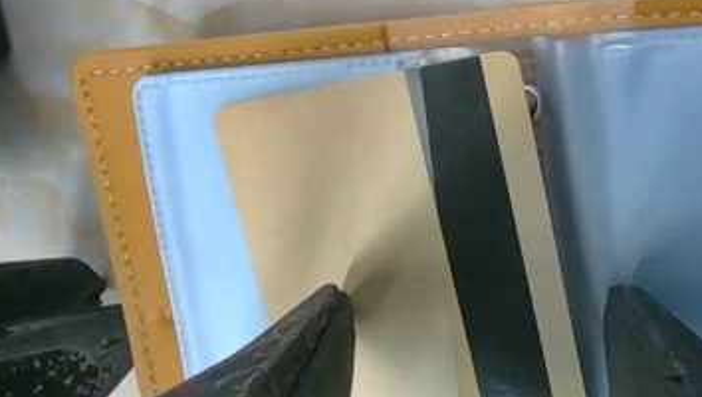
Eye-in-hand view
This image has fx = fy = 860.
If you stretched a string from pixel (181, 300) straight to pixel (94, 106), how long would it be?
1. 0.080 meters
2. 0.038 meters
2
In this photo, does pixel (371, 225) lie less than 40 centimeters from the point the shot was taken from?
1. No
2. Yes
2
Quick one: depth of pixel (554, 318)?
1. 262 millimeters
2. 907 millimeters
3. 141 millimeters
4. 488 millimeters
3
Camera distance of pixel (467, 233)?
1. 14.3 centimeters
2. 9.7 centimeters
1
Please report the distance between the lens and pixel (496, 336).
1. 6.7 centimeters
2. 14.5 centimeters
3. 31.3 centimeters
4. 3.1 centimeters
2
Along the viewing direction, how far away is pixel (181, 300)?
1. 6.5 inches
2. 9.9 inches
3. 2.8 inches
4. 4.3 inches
1
